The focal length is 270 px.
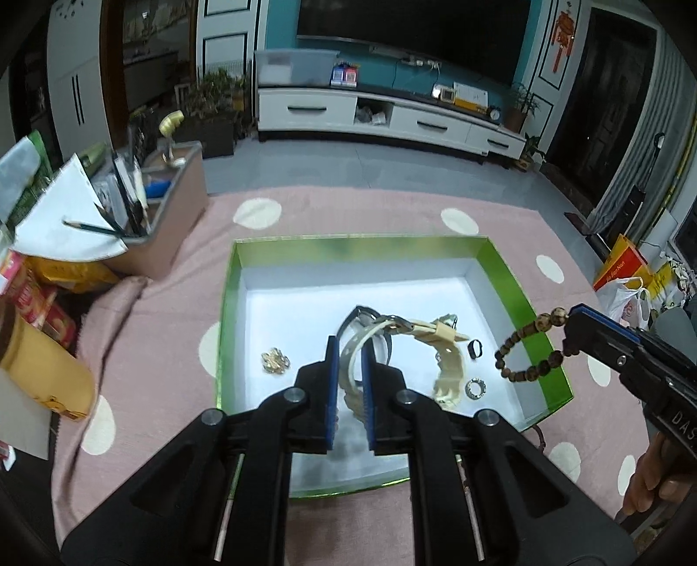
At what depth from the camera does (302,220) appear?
36.4 centimetres

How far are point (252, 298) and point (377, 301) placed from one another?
5.29 inches

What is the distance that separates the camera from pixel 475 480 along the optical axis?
0.050 metres

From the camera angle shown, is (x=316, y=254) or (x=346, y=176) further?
(x=346, y=176)

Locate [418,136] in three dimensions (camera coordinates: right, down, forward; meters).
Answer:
(0.479, -0.948, 1.603)

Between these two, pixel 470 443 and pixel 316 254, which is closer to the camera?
pixel 470 443

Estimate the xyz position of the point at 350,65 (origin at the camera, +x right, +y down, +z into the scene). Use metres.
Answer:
(0.010, -1.336, 1.314)

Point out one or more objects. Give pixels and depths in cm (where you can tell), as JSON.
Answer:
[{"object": "brown bead bracelet", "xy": [523, 348]}, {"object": "gold charm", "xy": [275, 360], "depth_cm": 21.8}, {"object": "dark ring", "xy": [475, 348]}, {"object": "black watch", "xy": [364, 314], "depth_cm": 24.7}, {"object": "green box", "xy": [505, 279], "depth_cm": 25.3}, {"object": "cream watch", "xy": [449, 366]}]

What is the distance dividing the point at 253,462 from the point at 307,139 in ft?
6.016

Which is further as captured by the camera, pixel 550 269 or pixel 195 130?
pixel 195 130

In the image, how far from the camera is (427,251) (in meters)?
0.279

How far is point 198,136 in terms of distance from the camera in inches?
48.05

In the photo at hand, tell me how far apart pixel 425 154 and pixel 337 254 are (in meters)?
1.782

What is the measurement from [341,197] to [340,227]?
6.7cm

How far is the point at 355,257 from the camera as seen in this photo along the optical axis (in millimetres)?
264

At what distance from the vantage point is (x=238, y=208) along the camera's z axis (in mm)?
363

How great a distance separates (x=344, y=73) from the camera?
1315 millimetres

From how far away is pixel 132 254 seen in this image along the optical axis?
22.3 centimetres
